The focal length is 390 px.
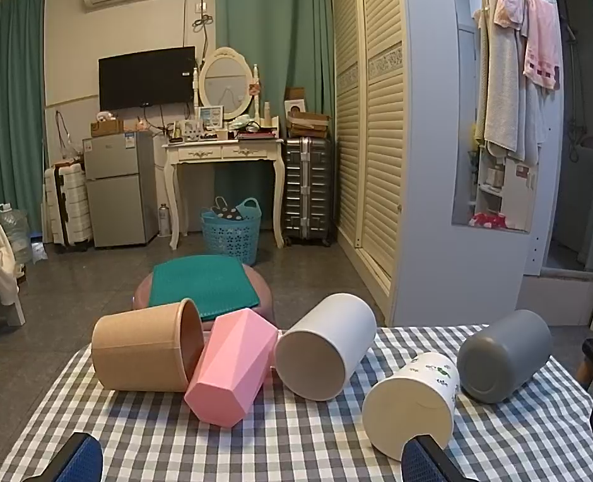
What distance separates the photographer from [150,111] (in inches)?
103.97

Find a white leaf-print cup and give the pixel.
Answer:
(410, 411)

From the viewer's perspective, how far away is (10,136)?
2616 mm

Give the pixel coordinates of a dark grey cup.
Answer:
(505, 355)

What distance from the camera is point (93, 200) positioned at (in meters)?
2.43

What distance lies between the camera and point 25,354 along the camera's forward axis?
1.21 m

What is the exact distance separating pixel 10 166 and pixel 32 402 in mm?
2670

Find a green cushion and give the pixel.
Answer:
(202, 291)

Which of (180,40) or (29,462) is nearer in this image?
(29,462)

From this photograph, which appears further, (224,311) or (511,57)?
(511,57)

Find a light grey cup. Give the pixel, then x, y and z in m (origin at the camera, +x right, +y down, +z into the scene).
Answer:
[325, 344], at (0.024, 0.083, 0.307)

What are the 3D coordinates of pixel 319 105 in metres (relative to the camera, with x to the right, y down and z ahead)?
(0.184, -1.003, 2.727)

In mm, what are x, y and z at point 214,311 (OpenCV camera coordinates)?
(-128, 108, 587)

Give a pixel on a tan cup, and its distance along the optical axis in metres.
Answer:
[146, 346], 0.292 metres

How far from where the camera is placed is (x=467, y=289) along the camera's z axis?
1.48 meters

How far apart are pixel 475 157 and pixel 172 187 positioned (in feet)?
5.88

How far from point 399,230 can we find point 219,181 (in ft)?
5.22

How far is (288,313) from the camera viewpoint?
5.360ft

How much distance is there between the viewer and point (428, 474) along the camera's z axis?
83 mm

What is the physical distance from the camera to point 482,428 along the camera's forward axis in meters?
0.29

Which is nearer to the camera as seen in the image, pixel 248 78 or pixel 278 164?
pixel 278 164

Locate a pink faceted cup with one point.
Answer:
[230, 376]

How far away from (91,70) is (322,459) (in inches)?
124.45
